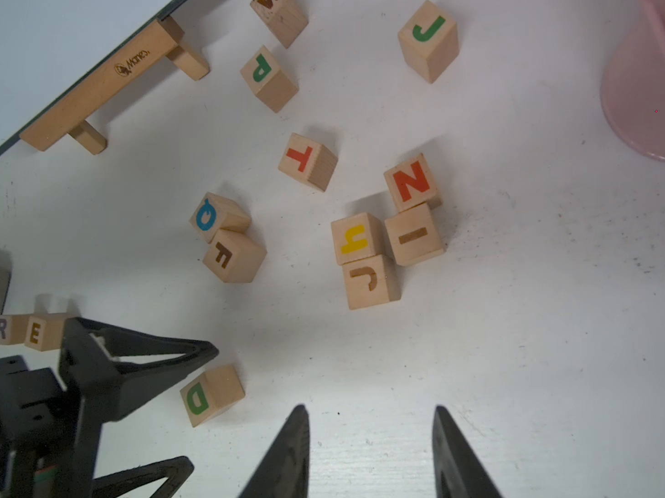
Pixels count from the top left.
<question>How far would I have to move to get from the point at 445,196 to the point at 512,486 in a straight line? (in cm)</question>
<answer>17.9 centimeters</answer>
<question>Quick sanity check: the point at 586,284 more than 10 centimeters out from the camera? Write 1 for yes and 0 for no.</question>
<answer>1</answer>
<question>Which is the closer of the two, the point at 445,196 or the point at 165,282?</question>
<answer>the point at 445,196</answer>
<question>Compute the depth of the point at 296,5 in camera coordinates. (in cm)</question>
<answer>26.5 centimeters</answer>
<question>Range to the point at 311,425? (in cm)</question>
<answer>24.0 centimeters</answer>
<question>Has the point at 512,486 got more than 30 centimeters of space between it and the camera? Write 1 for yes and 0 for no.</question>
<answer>0</answer>
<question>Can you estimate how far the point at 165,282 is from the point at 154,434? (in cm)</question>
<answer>13.2 centimeters</answer>
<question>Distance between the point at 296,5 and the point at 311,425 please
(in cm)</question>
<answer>32.1 centimeters</answer>
